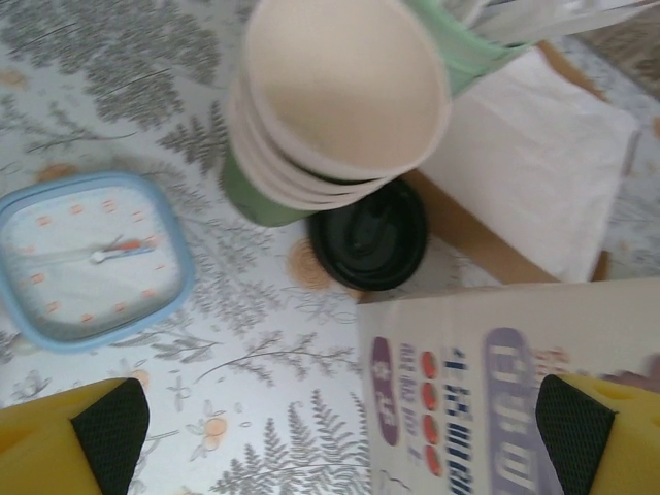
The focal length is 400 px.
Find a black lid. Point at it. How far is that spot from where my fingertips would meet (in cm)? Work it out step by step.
Where the fingertips would meet: at (341, 395), depth: about 9.4 cm
Black lid: at (373, 235), depth: about 30.9 cm
Forward = object depth - fingertip depth = 30.9 - 9.4 = 21.5 cm
Right of the fingertips: about 2.9 cm
Down from the fingertips: about -4.4 cm
Distance = sqrt(forward^2 + right^2 + down^2) = sqrt(21.5^2 + 2.9^2 + (-4.4)^2) = 22.1 cm
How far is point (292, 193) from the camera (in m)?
0.18
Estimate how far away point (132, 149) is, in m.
0.27
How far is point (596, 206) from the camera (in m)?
0.37
